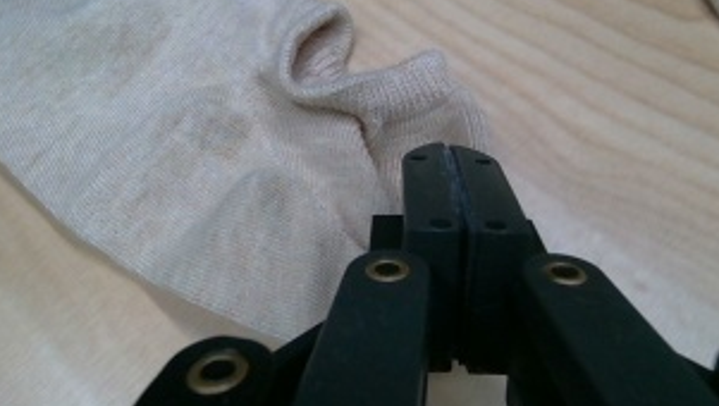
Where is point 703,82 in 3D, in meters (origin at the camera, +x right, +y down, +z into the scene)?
(0.088, -0.031, 0.124)

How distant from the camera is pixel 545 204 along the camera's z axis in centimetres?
11.3

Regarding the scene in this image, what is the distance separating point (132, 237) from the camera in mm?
107

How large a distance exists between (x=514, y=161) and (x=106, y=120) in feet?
0.306

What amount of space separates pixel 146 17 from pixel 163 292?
73mm

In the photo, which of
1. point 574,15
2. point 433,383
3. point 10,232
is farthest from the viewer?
point 574,15

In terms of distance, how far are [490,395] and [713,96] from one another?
0.093m

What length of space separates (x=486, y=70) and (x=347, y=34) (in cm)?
3.7

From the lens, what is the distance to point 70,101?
124 mm

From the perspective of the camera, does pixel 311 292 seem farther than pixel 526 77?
No

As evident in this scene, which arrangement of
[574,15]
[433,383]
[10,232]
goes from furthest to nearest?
1. [574,15]
2. [10,232]
3. [433,383]

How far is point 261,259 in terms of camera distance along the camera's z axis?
100 millimetres

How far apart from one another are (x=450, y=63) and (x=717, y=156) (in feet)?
0.224

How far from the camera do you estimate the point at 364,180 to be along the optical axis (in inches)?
4.25

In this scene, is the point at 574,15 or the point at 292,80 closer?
the point at 292,80

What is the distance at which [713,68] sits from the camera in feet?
0.413

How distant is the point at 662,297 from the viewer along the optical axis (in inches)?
3.99

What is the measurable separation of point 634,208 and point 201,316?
3.64 inches

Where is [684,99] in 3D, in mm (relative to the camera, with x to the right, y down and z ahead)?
(82, -26, 122)

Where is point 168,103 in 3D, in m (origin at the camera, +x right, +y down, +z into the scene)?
(-0.043, -0.023, 0.121)

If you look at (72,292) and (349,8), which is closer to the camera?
(72,292)

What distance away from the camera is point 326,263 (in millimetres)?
100

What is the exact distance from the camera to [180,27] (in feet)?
0.437
